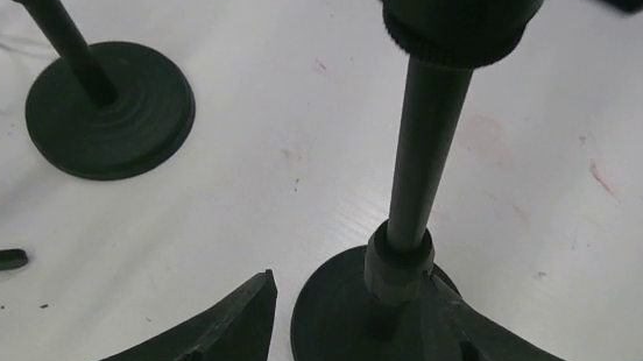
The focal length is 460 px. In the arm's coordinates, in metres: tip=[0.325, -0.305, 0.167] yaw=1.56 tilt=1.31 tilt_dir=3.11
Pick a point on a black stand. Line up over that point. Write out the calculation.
Black stand: at (424, 142)
Where the gripper would land: (335, 355)
Offset right in the image: about 0.017 m
Offset up in the image: about 0.021 m
Image right, in the arm's axes = (cos(yaw), sin(yaw)) = (cos(1.56), sin(1.56)) = (0.011, 1.000)
Image up, in the arm's axes = (-sin(yaw), cos(yaw)) = (-1.000, 0.011)
Move = offset right * image right + offset up * image up = 0.017 * (0.011, 1.000) + 0.021 * (-1.000, 0.011) = (-0.021, 0.017) m
New position = tip + move = (0.325, -0.305) + (-0.021, 0.017) = (0.304, -0.288) m
Length of the move = sqrt((-0.021)^2 + 0.017^2) = 0.027 m
Lined up before moving (within 0.02 m)? 0.027 >= 0.02, so no
